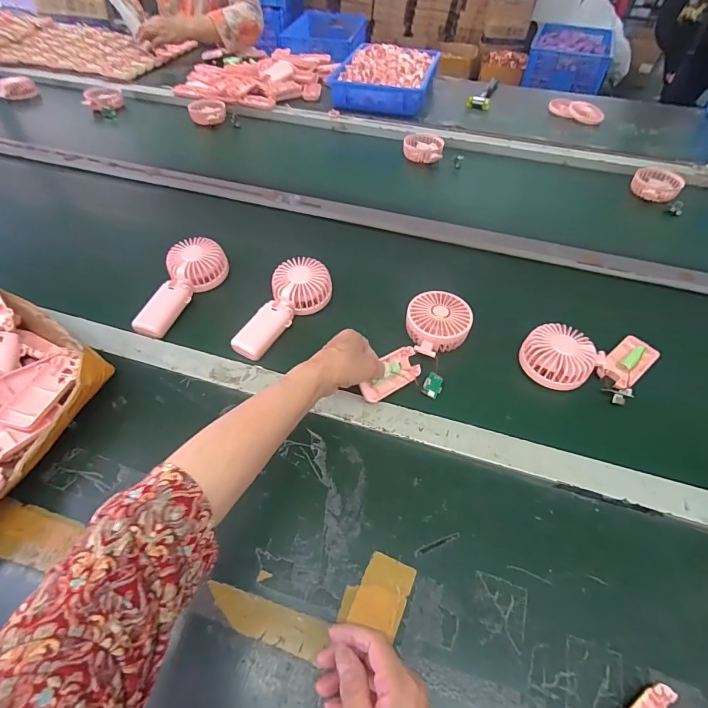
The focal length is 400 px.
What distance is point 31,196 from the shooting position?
1.528 m

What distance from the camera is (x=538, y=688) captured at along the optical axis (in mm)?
336

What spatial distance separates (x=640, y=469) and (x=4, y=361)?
74.2 cm

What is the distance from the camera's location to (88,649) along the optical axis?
19.3 centimetres

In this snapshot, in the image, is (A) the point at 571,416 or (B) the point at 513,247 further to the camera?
(B) the point at 513,247

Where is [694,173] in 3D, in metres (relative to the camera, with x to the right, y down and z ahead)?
(0.778, -0.413, 0.918)

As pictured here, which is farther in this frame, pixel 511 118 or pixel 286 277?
pixel 511 118

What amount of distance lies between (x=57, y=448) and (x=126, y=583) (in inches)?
12.10

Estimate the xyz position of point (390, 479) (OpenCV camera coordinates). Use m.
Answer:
(0.041, 0.139, 0.445)

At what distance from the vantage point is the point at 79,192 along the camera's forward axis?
5.205ft

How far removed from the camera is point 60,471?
0.441 meters

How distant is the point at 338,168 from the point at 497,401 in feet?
2.537

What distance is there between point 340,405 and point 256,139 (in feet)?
2.865

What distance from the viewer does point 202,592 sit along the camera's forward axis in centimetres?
37.1

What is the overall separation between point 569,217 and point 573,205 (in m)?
0.026

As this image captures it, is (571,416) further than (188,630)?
Yes

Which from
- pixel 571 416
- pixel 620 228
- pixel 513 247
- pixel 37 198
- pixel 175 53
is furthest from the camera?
pixel 37 198

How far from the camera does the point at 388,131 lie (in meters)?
1.029

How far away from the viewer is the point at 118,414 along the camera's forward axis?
0.493m

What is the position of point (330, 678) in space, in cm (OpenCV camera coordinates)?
(-1.9, 26.5, 32.8)

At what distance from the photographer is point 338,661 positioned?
12.56 inches

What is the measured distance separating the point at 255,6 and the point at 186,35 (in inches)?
10.21

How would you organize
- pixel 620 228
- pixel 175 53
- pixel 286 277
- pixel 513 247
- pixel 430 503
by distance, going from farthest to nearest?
pixel 175 53
pixel 620 228
pixel 513 247
pixel 286 277
pixel 430 503
